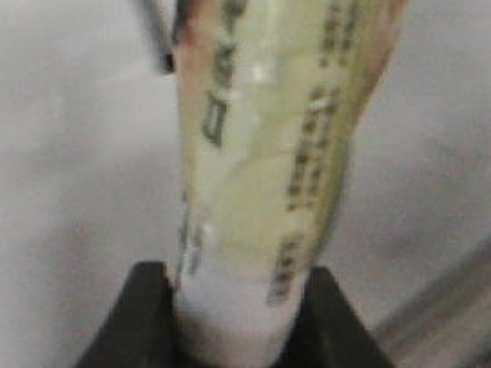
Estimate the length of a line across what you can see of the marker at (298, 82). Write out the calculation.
Physical size ≈ 2.2 cm
Edges: (172, 44), (368, 104)
Size in the image = √((368 - 172)² + (104 - 44)²) = 205 px
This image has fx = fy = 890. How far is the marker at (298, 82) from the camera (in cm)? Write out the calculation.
Distance from the camera = focal length × physical size / size in the image = 890 × 2.2 / 205 = 9.6 cm
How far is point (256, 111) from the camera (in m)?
0.089
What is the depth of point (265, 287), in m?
0.097
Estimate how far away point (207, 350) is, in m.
0.101
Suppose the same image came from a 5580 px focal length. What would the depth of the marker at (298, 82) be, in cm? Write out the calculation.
Distance from the camera = focal length × physical size / size in the image = 5580 × 2.2 / 205 = 59.9 cm
